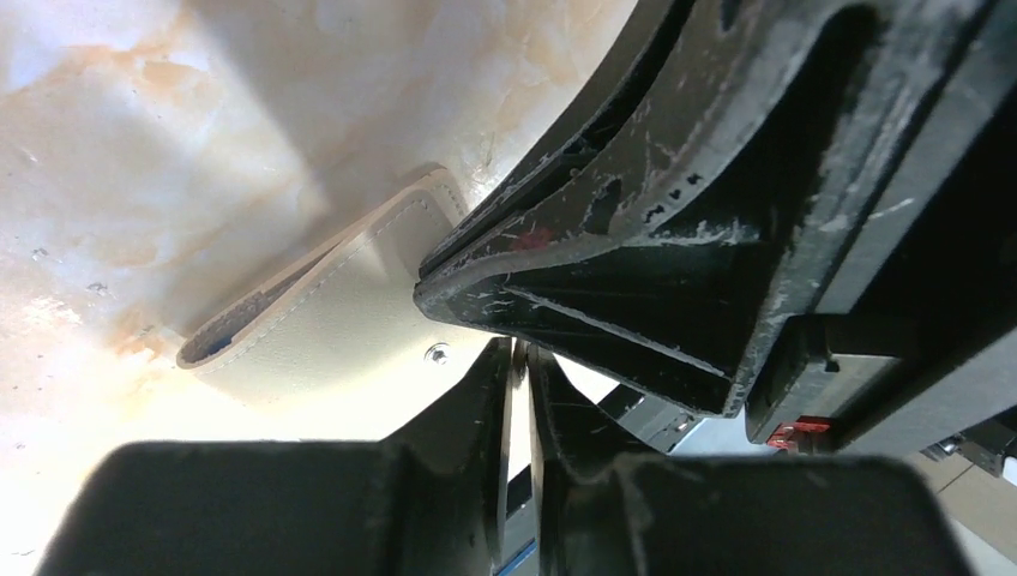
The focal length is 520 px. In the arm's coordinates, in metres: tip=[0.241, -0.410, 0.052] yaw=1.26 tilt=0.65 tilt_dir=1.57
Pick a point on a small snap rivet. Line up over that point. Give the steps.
Small snap rivet: at (438, 353)
Spot straight below the gripper: (453, 290)
Error right in the picture: about -0.015 m
Error up in the picture: about -0.009 m
Picture right, in the arm's axes = (cos(yaw), sin(yaw)) = (cos(1.26), sin(1.26)) = (0.306, 0.952)
Picture up, in the arm's axes = (-sin(yaw), cos(yaw)) = (-0.952, 0.306)
Move = error right * picture right + error up * picture up = -0.015 * (0.306, 0.952) + (-0.009) * (-0.952, 0.306) = (0.004, -0.017) m
New position = tip + move = (0.241, -0.410) + (0.004, -0.017) = (0.245, -0.427) m
Distance to move = sqrt(0.004^2 + (-0.017)^2) = 0.017 m
Lined up before moving (within 0.02 m)? 0.017 < 0.02, so yes
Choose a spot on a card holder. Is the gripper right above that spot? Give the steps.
Card holder: at (324, 324)
Spot straight below the gripper: (453, 290)
Error right in the picture: about -0.044 m
Error up in the picture: about 0.019 m (as if seen from straight overhead; perspective puts the point's pixel below the landing spot)
Picture right, in the arm's axes = (cos(yaw), sin(yaw)) = (cos(1.26), sin(1.26)) = (0.306, 0.952)
Picture up, in the arm's axes = (-sin(yaw), cos(yaw)) = (-0.952, 0.306)
Move = error right * picture right + error up * picture up = -0.044 * (0.306, 0.952) + 0.019 * (-0.952, 0.306) = (-0.032, -0.036) m
New position = tip + move = (0.241, -0.410) + (-0.032, -0.036) = (0.209, -0.446) m
Distance to move = sqrt((-0.032)^2 + (-0.036)^2) = 0.048 m
Lined up (within 0.02 m)? 0.048 >= 0.02, so no
